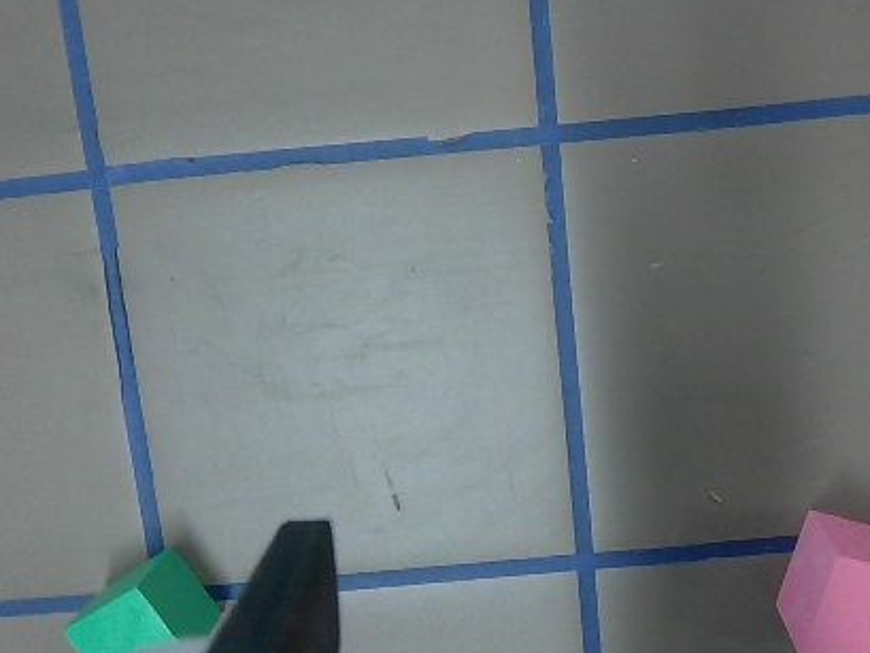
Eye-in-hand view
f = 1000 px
**Question:** quick one: wrist camera frame, up or down for the fingers to point at the green cube near (158, 605)
**Answer:** down

**Question:** Is the pink cube near (858, 579) on the left or right of the gripper as seen in the photo?
**Answer:** right

**Question:** I need to center on the green cube near (158, 605). Shift left or right?
**Answer:** left

**Question:** What is the depth gap between the gripper fingertips and the pink cube near (858, 579), along the approach direction only, in centimeters? No need to be exact. Don't use digits.
**Answer:** thirty-one centimetres

**Question:** What's the camera's distance to the green cube near (158, 605), in centimeters? No need to be exact. Don't use digits.
**Answer:** fifty-two centimetres

**Question:** Tell me whether the pink cube near (858, 579) is above or below the gripper axis in the wrist view, and how far. Use centimeters. No need to be exact. Don't use digits.
**Answer:** down: seventeen centimetres

